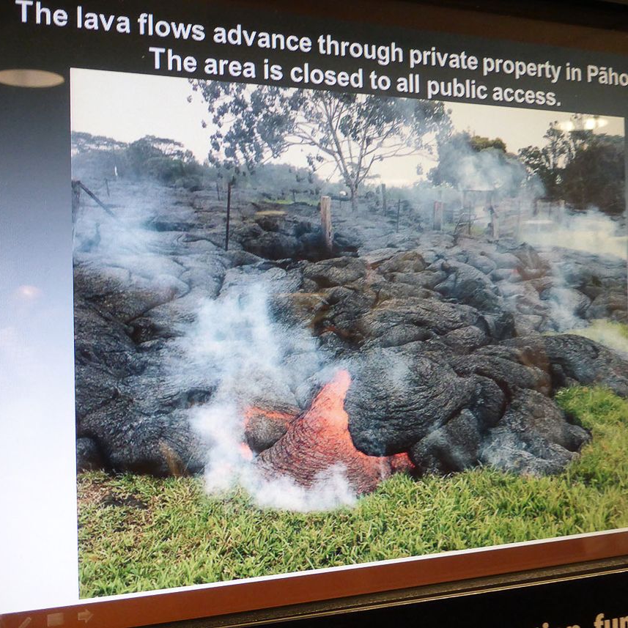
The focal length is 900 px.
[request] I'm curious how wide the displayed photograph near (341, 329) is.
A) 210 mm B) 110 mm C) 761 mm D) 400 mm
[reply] D)
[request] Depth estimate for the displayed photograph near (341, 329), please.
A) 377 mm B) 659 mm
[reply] B)
